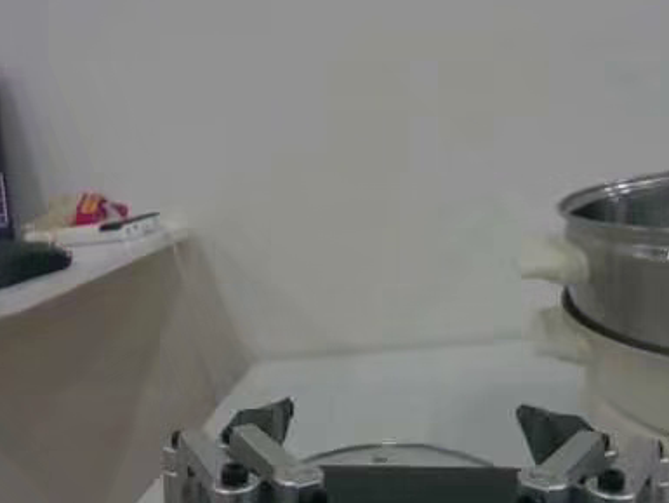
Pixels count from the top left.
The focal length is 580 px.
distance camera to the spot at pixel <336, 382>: 691 millimetres
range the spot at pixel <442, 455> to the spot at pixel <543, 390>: 136 millimetres
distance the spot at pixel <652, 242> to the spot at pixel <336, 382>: 459 millimetres
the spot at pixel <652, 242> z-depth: 297 millimetres
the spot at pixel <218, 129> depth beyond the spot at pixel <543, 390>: 214 millimetres
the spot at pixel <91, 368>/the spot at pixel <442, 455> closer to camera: The spot at pixel <442, 455>
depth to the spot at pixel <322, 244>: 764 millimetres
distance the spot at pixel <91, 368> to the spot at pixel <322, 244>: 417 millimetres
